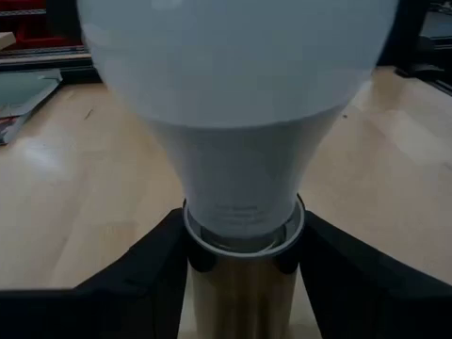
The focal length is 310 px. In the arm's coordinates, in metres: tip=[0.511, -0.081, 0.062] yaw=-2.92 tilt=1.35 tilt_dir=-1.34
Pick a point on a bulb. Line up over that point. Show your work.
Bulb: at (237, 72)
Going straight down, the gripper lands at: (239, 328)
Offset right in the picture ≈ -0.004 m
Offset up in the picture ≈ -0.028 m (measured parallel to the ground, though from here the point appears above the landing spot)
Picture right, in the arm's axes = (cos(yaw), sin(yaw)) = (cos(-2.92), sin(-2.92)) = (-0.976, -0.220)
Picture up, in the arm's axes = (-sin(yaw), cos(yaw)) = (0.220, -0.976)
Move = offset right × picture right + offset up × picture up = -0.004 × (-0.976, -0.220) + (-0.028) × (0.220, -0.976) = (-0.002, 0.028) m
Target = tip + move = (0.511, -0.081) + (-0.002, 0.028) = (0.509, -0.053) m
Distance to move = √((-0.002)² + 0.028²) = 0.028 m
Lined up to begin with (within 0.02 m)? 0.028 ≥ 0.02, so no
